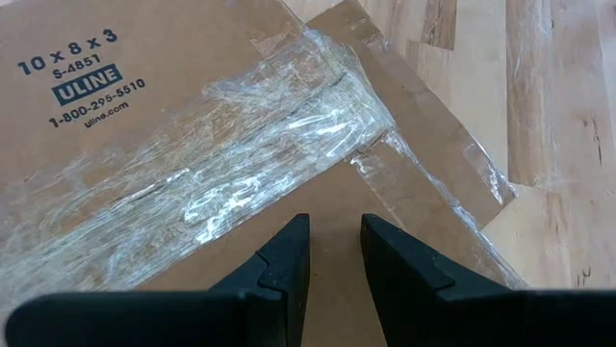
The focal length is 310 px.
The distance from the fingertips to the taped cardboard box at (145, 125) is 3 in.
